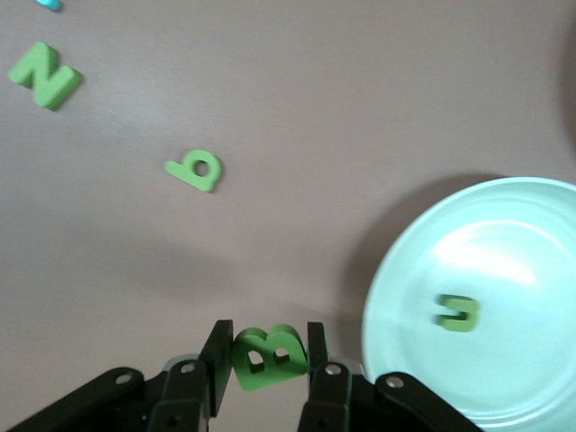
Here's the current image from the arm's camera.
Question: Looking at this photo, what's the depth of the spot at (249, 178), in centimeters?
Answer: 23.7cm, roughly.

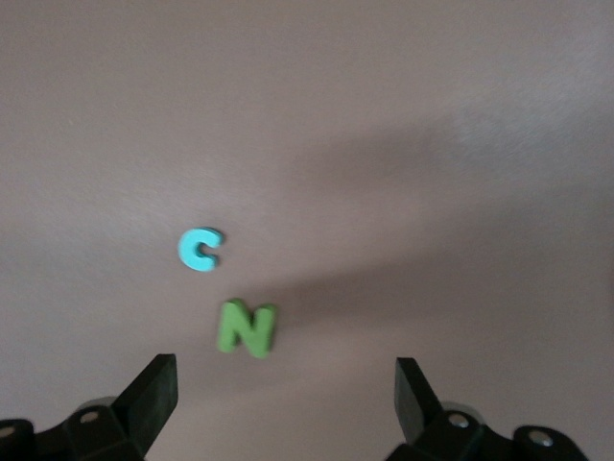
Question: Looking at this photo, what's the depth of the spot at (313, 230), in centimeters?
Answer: 22.2cm, roughly.

